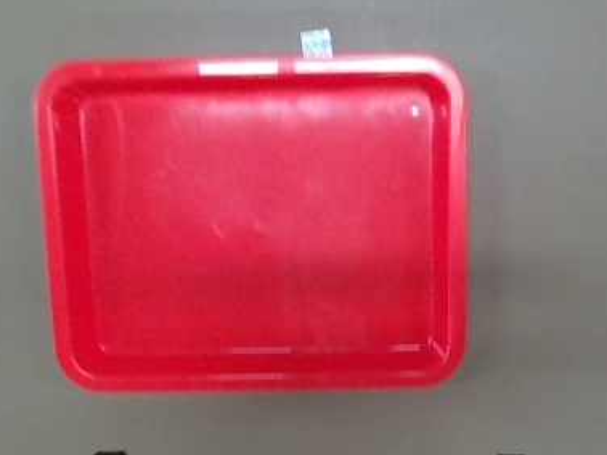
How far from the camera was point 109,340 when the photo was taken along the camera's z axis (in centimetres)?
54.4

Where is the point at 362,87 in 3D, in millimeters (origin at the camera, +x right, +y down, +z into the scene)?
(47, -111, 495)

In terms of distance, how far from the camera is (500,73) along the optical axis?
489mm

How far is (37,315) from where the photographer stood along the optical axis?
0.55 meters

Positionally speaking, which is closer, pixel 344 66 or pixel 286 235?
pixel 344 66

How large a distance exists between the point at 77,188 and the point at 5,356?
16.6cm

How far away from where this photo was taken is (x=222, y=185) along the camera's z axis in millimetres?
517

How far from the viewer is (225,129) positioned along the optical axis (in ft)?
1.68

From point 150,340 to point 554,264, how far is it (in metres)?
0.35

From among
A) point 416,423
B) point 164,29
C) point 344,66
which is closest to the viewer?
point 344,66

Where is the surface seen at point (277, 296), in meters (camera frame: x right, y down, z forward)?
(-0.021, 0.058, 0.527)

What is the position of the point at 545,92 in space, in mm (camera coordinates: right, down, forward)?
(195, -109, 488)

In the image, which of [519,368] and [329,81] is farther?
[519,368]

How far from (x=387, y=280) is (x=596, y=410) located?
0.22m

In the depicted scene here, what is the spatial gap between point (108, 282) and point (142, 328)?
0.159 ft

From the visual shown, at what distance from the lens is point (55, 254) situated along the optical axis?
0.50m

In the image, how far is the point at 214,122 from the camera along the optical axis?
51.1 centimetres

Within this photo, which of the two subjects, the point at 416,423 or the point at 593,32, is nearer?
the point at 593,32

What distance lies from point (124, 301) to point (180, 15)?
23.9 cm

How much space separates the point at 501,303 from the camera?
516mm

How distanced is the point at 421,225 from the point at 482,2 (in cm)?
18.4

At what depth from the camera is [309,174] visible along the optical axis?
0.51 m

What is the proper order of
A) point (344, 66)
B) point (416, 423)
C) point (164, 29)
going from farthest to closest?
point (416, 423) > point (164, 29) > point (344, 66)
